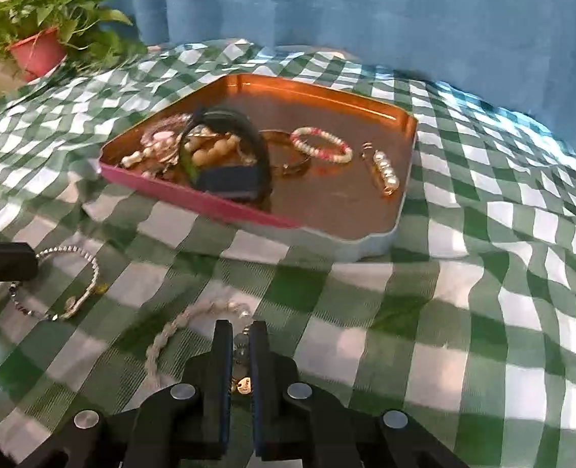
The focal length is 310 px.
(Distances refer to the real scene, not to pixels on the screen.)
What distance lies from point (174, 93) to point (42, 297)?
0.299 metres

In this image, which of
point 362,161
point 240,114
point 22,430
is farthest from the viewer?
point 362,161

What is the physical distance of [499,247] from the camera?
0.635ft

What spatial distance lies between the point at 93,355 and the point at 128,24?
70.6 centimetres

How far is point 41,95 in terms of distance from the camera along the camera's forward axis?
0.439 meters

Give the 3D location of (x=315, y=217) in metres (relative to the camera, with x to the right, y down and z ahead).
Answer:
(0.019, -0.011, 0.209)

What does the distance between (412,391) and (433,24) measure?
1.655 ft

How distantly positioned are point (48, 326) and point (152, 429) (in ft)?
0.415

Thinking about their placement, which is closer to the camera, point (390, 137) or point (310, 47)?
point (390, 137)

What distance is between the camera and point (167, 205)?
0.201 m

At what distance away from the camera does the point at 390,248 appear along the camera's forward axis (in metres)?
0.183

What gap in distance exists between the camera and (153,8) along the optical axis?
0.514 metres

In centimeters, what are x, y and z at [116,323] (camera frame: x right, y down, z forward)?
(-8.8, 4.6, 13.9)

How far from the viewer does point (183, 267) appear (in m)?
0.168

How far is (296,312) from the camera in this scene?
0.154 metres

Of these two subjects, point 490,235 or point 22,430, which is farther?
point 490,235

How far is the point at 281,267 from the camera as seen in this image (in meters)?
0.172

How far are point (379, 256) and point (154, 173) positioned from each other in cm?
18.0

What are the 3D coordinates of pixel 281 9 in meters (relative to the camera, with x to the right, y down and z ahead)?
(0.006, -0.413, 0.469)

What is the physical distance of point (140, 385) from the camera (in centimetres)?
11.8

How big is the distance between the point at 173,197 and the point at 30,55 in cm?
62.1

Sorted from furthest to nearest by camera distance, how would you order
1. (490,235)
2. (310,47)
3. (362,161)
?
(310,47) → (362,161) → (490,235)

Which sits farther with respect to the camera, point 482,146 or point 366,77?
point 366,77
